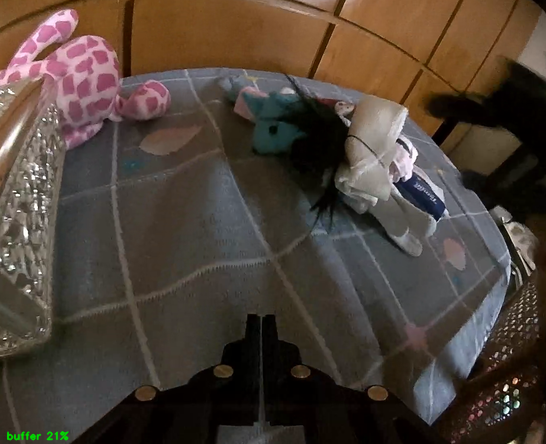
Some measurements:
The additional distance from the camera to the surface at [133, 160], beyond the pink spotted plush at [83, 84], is 66 millimeters.
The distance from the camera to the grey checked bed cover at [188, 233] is 163 millimeters.
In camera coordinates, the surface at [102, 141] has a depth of 200 millimeters.
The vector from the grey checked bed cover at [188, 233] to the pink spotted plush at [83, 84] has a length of 152 millimeters.
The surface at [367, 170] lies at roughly 181 millimeters from the camera.
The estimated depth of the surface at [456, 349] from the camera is 160 millimeters.
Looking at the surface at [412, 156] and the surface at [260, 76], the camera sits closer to the surface at [412, 156].
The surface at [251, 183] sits 212 millimeters from the camera.
